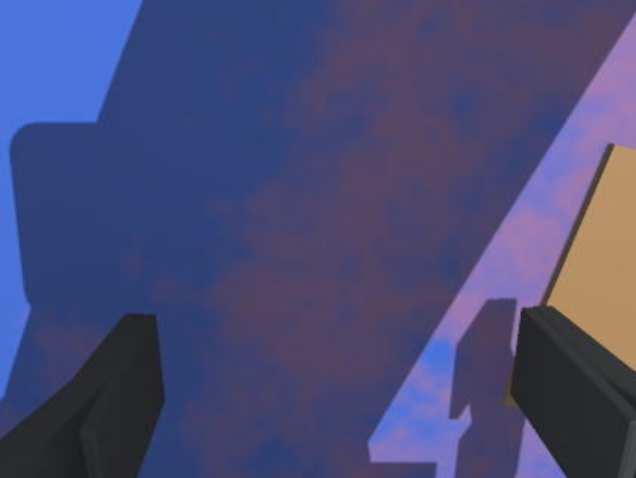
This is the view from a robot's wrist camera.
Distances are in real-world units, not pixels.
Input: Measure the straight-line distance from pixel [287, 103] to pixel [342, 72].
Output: 1.3 cm
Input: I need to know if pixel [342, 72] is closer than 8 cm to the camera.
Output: no
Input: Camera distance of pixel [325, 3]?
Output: 10.4 cm
